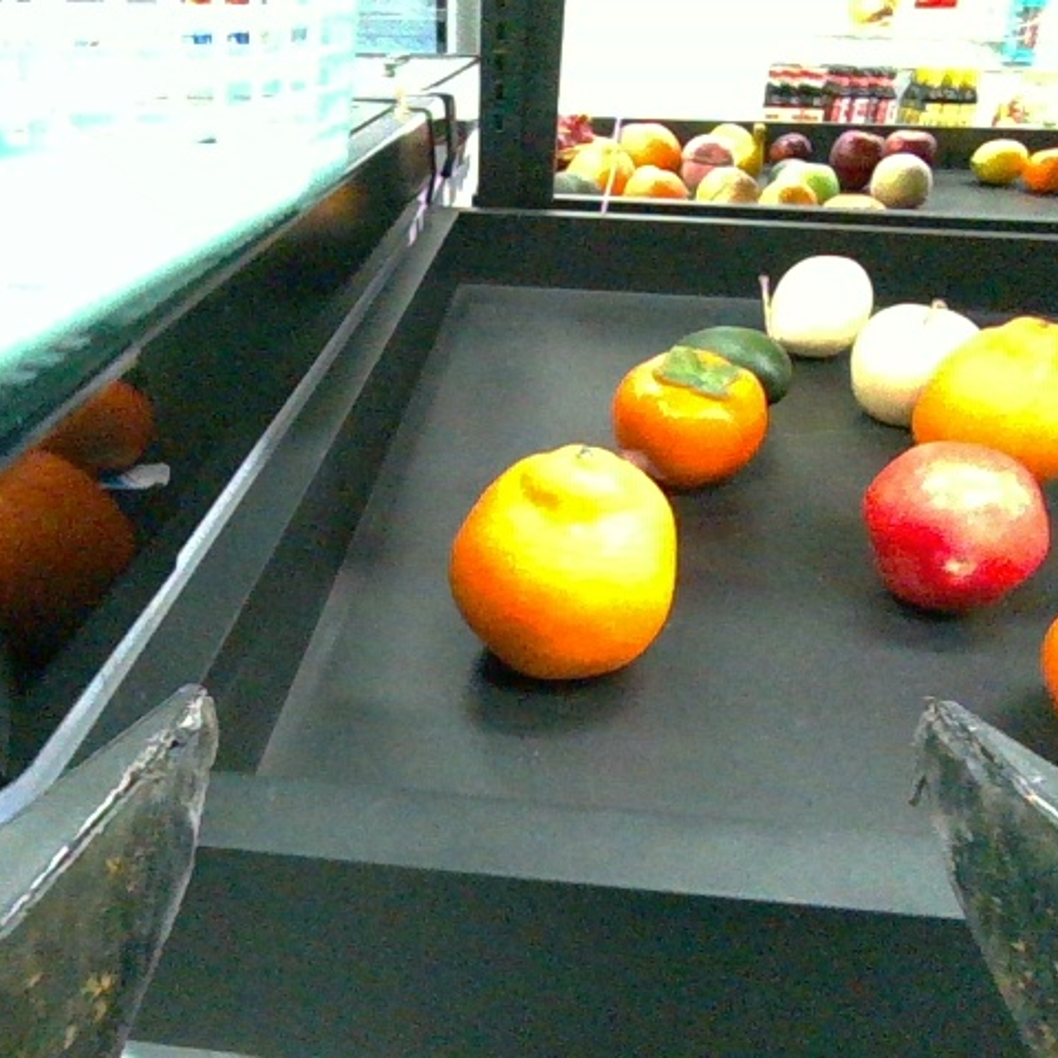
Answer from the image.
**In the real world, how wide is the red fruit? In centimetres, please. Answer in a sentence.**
I'd say 7.8 cm.

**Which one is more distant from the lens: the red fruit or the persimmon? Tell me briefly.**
Looks like the persimmon.

